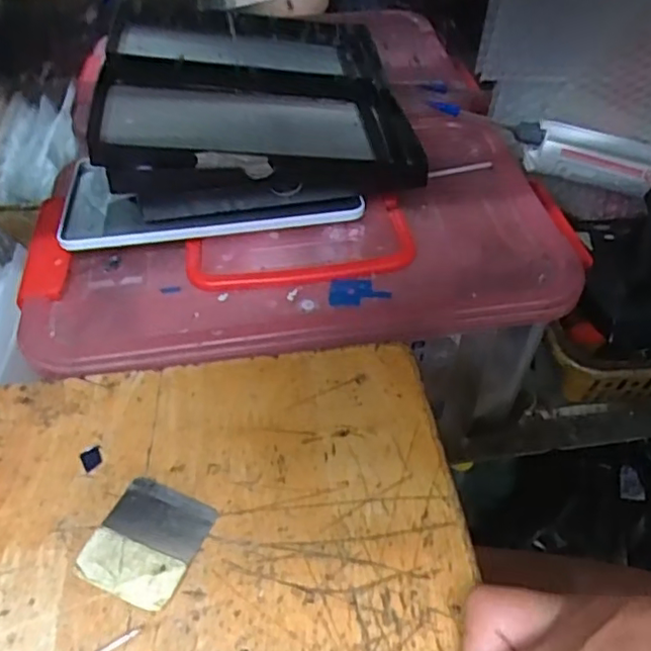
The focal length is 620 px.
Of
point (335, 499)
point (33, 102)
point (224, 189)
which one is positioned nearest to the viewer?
point (335, 499)

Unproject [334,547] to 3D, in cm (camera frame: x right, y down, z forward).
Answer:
(0.3, 7.8, 21.8)

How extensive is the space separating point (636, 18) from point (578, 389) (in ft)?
0.823

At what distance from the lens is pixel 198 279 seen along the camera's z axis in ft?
1.167

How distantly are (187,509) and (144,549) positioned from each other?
2.0cm

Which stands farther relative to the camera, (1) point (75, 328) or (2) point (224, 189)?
(2) point (224, 189)

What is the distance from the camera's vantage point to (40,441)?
0.248 metres

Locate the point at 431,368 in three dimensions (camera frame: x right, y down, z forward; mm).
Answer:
(64, 26, 378)

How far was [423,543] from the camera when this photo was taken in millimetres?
218

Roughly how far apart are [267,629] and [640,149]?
0.422m

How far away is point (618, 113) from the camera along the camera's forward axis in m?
0.442

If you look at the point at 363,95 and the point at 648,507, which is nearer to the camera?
the point at 363,95

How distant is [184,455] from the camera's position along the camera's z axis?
0.798 ft

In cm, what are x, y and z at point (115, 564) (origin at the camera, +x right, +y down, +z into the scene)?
(-7.1, 8.1, 21.1)

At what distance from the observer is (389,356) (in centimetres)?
27.4

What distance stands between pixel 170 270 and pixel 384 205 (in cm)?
13.9

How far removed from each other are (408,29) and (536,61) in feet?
0.558

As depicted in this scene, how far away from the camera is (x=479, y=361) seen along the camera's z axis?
0.383 m

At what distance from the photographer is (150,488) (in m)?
0.232

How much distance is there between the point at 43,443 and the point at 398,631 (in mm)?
152

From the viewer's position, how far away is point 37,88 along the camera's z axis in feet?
1.946

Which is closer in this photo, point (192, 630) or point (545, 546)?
point (192, 630)

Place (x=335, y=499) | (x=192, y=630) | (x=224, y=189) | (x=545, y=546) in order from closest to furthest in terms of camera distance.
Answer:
(x=192, y=630)
(x=335, y=499)
(x=224, y=189)
(x=545, y=546)
